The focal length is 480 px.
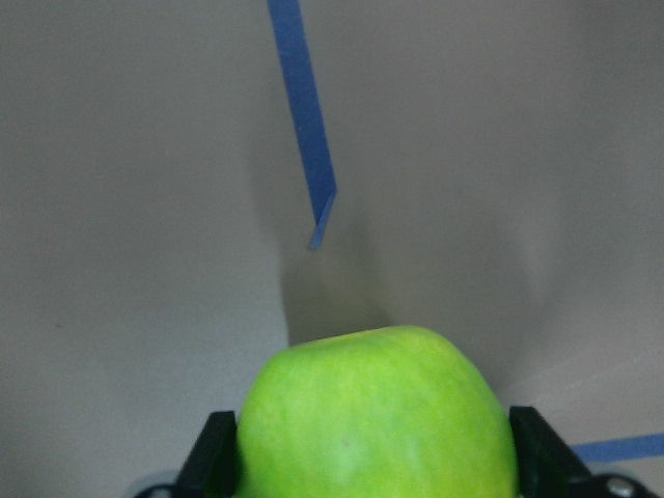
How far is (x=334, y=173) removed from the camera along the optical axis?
0.188 meters

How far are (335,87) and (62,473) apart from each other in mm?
214

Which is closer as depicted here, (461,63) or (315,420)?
(315,420)

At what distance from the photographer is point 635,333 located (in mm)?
193

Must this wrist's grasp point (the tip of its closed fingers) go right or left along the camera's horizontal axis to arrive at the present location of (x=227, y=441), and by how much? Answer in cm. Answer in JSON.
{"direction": "left", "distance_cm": 4.2}

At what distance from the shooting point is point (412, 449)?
123mm

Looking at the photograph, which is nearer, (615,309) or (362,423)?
(362,423)

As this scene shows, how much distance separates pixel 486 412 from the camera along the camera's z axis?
0.451 feet

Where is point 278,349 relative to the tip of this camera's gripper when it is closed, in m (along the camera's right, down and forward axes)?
(-0.035, -0.015, 0.045)

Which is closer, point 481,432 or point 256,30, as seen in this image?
point 481,432

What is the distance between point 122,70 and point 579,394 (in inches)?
8.85

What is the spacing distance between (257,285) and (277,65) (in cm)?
8.7

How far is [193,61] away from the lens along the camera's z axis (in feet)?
0.601

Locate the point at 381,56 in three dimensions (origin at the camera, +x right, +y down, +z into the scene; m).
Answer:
(0.017, -0.071, 0.178)

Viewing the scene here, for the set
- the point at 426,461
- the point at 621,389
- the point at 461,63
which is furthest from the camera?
the point at 621,389

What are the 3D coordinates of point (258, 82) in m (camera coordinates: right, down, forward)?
(-0.029, -0.063, 0.183)

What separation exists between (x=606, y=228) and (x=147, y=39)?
0.622 ft

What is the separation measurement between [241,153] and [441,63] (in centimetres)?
8.2

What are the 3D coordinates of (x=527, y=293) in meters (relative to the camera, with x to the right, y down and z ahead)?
(0.077, 0.018, 0.192)

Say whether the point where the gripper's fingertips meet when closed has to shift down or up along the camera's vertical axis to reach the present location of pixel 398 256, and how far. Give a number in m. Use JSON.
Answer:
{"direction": "up", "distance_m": 0.055}

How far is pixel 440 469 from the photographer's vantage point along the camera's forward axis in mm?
123

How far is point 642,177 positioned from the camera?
0.593 feet

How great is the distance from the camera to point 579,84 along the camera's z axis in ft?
0.576

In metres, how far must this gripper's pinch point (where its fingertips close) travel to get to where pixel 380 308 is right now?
0.051

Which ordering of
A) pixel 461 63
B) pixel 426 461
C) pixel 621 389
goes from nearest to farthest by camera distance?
pixel 426 461 < pixel 461 63 < pixel 621 389

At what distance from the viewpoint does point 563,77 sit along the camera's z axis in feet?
0.576
